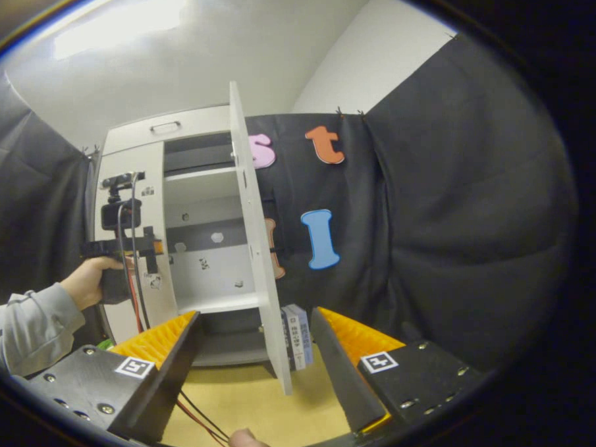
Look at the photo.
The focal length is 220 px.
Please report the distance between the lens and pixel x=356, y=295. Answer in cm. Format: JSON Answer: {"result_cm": 104.2}
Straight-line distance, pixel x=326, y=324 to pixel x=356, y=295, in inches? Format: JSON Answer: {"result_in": 40.3}
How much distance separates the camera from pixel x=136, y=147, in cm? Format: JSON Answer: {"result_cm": 51.6}
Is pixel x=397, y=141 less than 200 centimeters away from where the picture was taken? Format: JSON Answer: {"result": true}
